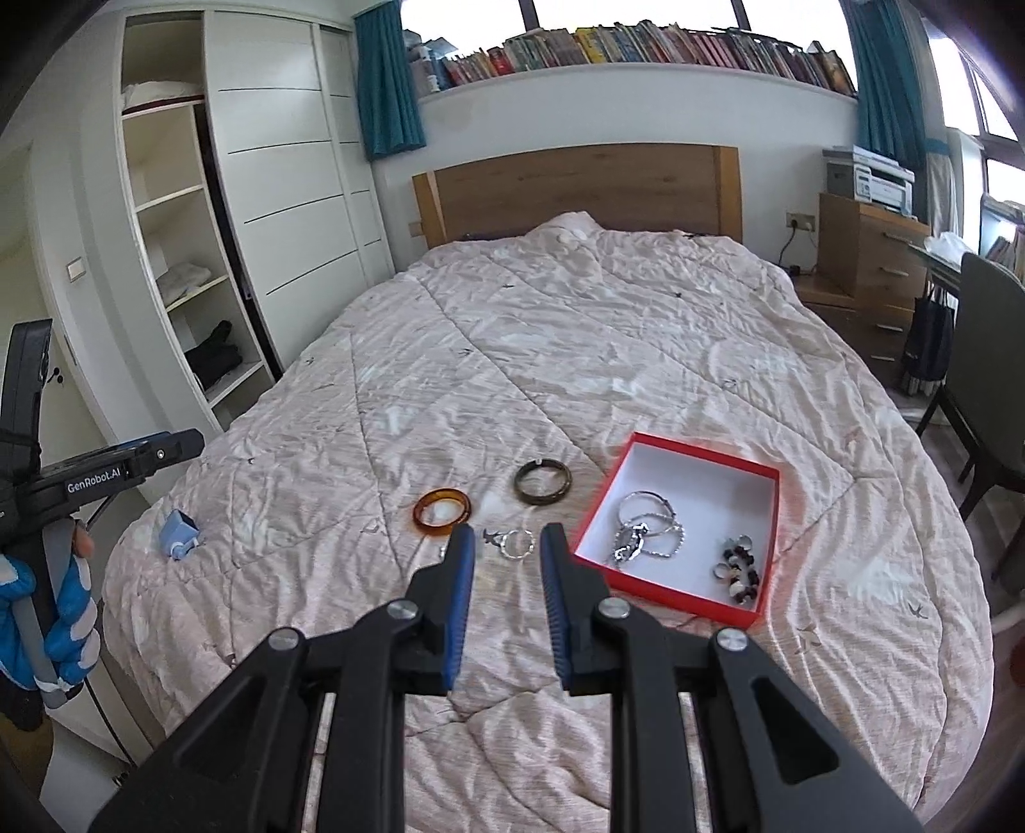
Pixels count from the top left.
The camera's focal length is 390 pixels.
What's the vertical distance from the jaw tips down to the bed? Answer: 10.0 inches
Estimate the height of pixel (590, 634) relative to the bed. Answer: 11.1 inches
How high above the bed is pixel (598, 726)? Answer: 0.0 inches
